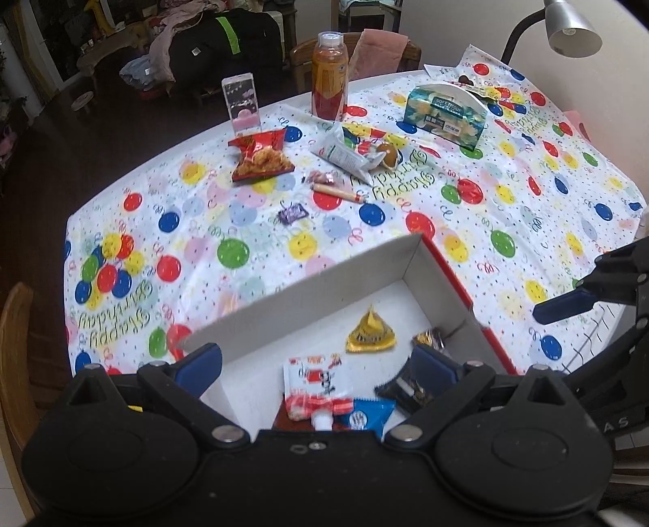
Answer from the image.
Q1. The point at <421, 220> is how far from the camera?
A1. Approx. 43.4cm.

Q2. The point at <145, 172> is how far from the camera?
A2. Approx. 49.8cm.

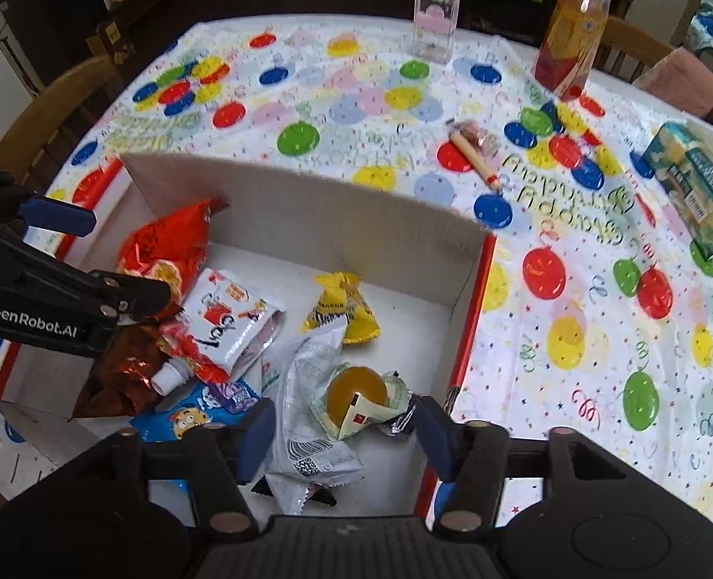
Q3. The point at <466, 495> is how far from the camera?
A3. Approx. 6.2cm.

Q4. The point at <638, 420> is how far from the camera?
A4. Approx. 25.8cm.

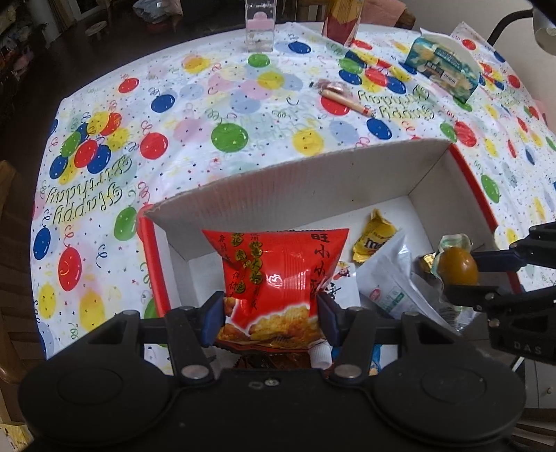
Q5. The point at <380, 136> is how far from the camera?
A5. Approx. 32.0cm.

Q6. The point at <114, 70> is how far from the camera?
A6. Approx. 36.8cm.

